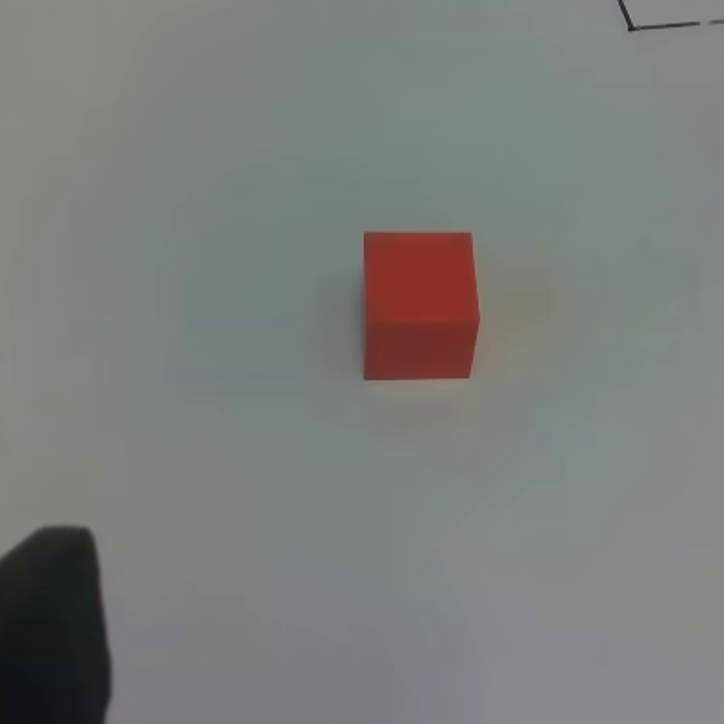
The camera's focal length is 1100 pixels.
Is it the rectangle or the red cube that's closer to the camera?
The red cube.

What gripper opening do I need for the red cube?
0.037 meters.

